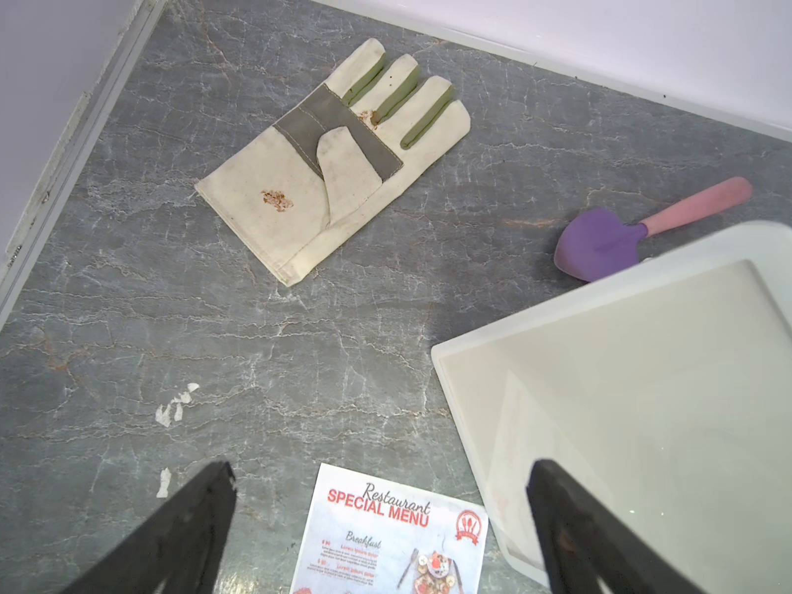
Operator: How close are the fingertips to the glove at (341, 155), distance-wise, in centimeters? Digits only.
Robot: 29.2
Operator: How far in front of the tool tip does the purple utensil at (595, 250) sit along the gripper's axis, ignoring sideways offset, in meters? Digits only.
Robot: 0.244
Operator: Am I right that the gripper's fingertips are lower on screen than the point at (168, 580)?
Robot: no
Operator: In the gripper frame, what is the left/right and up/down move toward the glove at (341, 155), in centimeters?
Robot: 3.1 left, 5.2 up
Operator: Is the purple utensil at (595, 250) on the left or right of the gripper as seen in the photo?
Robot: right
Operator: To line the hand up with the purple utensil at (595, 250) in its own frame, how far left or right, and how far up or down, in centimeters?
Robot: 21.6 right, 2.5 down
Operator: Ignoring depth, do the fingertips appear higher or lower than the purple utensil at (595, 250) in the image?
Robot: lower
